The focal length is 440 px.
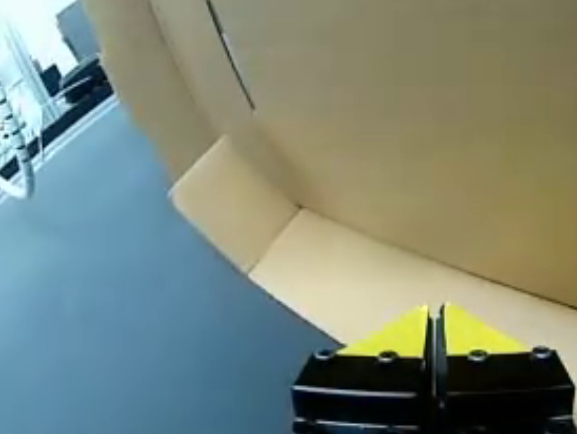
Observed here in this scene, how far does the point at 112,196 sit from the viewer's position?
31.9cm

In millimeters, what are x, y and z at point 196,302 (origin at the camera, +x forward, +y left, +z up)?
(176, 38, -34)

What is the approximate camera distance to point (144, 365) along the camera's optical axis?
0.162m

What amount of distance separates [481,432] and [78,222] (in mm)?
321

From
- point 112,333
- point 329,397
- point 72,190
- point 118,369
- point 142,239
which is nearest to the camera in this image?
point 329,397

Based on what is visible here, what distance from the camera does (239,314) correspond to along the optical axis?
158mm

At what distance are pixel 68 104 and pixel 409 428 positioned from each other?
4.506 ft

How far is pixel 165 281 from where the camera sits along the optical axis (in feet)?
0.651

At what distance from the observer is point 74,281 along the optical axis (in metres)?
0.245

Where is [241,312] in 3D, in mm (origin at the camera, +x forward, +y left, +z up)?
(159, 18, -34)

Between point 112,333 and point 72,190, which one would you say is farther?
point 72,190

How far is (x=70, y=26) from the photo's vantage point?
2.491m

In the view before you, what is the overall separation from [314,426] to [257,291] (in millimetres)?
88

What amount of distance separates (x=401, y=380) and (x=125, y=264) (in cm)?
18.7

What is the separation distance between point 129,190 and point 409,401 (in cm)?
27.8

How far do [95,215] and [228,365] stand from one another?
0.213 meters

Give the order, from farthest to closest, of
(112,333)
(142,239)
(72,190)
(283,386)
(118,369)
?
(72,190)
(142,239)
(112,333)
(118,369)
(283,386)

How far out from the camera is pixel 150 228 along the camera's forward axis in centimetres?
24.7

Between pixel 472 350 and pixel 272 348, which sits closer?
pixel 472 350

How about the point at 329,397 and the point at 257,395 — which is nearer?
the point at 329,397

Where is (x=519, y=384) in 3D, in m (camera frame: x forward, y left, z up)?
(0.070, -0.040, -0.033)

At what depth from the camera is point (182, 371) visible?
0.149 metres

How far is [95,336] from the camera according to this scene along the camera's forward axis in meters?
0.192
